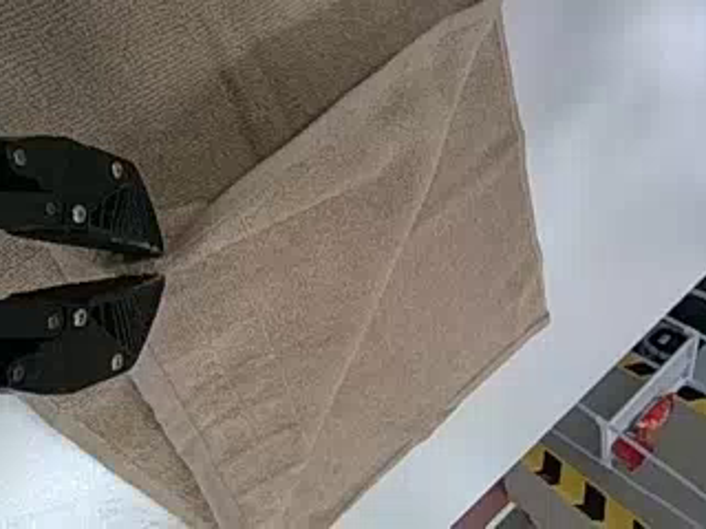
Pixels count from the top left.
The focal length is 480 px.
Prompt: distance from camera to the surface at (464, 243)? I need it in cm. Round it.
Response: 35 centimeters

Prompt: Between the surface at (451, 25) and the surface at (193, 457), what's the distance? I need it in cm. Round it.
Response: 29 centimeters

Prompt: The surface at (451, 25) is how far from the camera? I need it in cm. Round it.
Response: 27 centimeters

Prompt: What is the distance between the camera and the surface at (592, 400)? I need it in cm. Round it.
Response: 218 centimeters

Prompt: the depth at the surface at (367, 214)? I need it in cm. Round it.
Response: 29 centimeters

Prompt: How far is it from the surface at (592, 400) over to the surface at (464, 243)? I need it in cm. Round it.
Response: 217 centimeters

